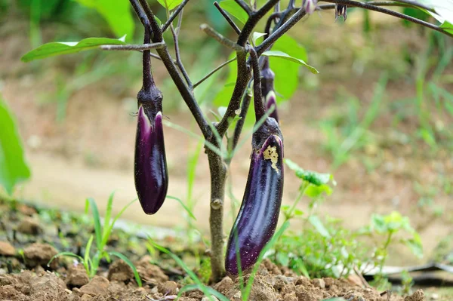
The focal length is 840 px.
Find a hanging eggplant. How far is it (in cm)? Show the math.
Position in the image: (150, 142)
Edges: (146, 26), (152, 213)
Span in pixels = √((152 − 146)² + (213 − 26)²) = 187 px
Actual span ≈ 20.8 cm
Distance = focal length × actual span / span in pixels = 840 × 20.8 / 187 = 93.4 cm
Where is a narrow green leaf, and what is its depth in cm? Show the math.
Position in the image: (69, 47)
Edges: (22, 56), (124, 38)
Span in pixels = √((124 − 22)² + (56 − 38)²) = 104 px
Actual span ≈ 11.0 cm
Distance = focal length × actual span / span in pixels = 840 × 11.0 / 104 = 88.8 cm
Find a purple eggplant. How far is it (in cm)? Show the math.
Position in the image: (258, 201)
Edges: (235, 274), (276, 122)
Span in pixels = √((276 − 235)² + (274 − 122)²) = 157 px
Actual span ≈ 16.6 cm
Distance = focal length × actual span / span in pixels = 840 × 16.6 / 157 = 88.8 cm
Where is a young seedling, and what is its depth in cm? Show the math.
Position in the image: (100, 241)
Edges: (93, 276), (112, 192)
Span in pixels = √((112 − 93)² + (276 − 192)²) = 86 px
Actual span ≈ 11.3 cm
Distance = focal length × actual span / span in pixels = 840 × 11.3 / 86 = 110.4 cm
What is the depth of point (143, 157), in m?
0.931
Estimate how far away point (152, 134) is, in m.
0.933
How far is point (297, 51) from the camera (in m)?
1.181
